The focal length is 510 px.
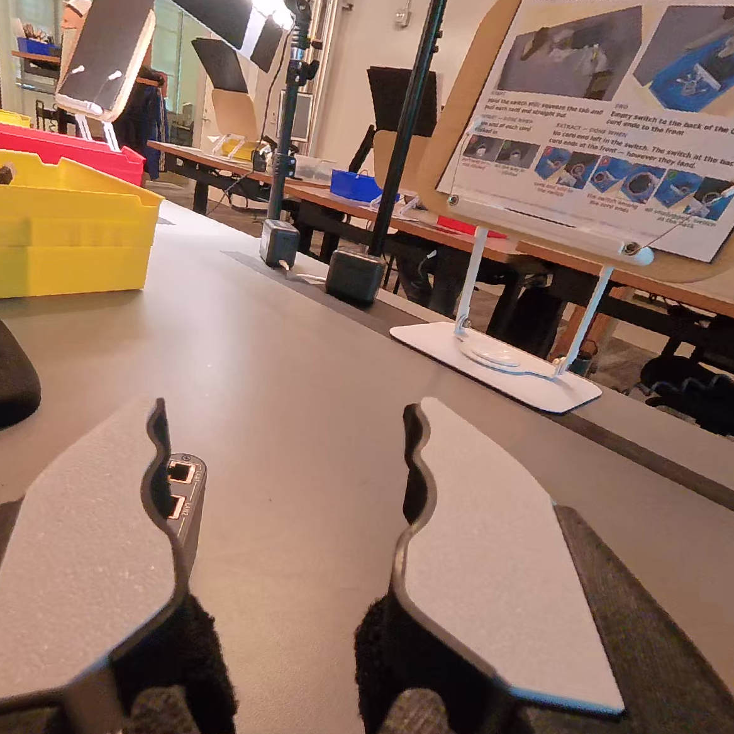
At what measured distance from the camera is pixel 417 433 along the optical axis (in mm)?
120

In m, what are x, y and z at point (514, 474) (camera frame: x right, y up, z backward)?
(0.027, -0.022, -0.101)

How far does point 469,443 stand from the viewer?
0.362 ft

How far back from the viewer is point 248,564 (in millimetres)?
237

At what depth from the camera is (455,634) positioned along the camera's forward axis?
0.067 m

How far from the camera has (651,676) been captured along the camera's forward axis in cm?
6.6

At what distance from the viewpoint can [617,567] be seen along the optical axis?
82 mm

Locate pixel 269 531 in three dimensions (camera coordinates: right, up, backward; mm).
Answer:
(-55, -91, -263)

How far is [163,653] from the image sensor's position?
0.062 meters

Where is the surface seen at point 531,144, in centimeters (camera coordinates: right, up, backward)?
(15.9, 22.2, -59.0)

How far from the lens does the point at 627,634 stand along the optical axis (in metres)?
0.071

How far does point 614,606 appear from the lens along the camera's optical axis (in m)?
0.075
